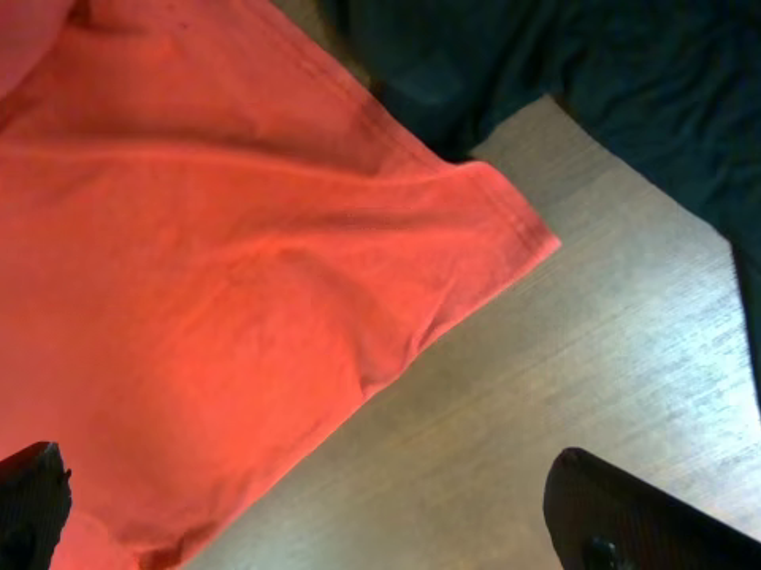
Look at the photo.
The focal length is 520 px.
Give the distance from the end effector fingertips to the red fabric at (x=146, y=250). 283 mm
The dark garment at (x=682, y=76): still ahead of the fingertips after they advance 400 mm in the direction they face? no
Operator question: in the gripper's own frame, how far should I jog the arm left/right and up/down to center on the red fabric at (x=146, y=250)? 110 mm to the left / 54 mm down
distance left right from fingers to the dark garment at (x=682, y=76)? 196 mm to the right
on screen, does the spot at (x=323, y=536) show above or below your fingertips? below
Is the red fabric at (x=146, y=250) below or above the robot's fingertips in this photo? above
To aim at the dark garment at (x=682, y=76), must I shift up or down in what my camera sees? up
